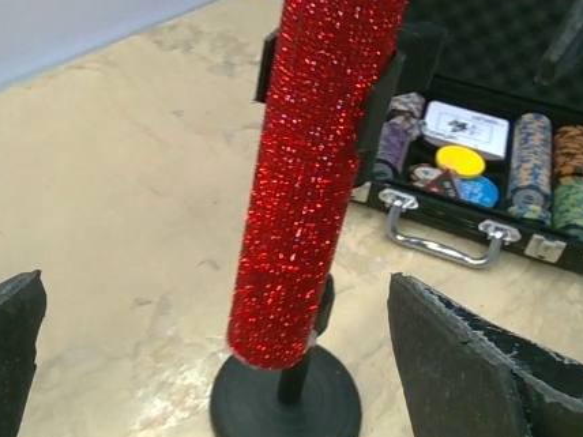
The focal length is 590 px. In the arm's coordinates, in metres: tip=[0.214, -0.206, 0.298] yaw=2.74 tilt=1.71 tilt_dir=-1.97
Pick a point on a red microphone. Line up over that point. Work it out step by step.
Red microphone: at (324, 132)
Going straight down, the gripper lands: below the picture
Error right in the picture: about 0.034 m
Error up in the picture: about 0.064 m
Picture right, in the arm's axes = (cos(yaw), sin(yaw)) = (cos(2.74), sin(2.74)) = (-0.920, 0.391)
Picture up, in the arm's axes = (-sin(yaw), cos(yaw)) = (-0.391, -0.920)
Move = error right * picture right + error up * picture up = 0.034 * (-0.920, 0.391) + 0.064 * (-0.391, -0.920) = (-0.056, -0.046) m
Target = tip + move = (0.214, -0.206) + (-0.056, -0.046) = (0.158, -0.252) m
Distance to move = sqrt((-0.056)^2 + (-0.046)^2) = 0.072 m
Lined up already (within 0.02 m)? 0.072 >= 0.02, so no
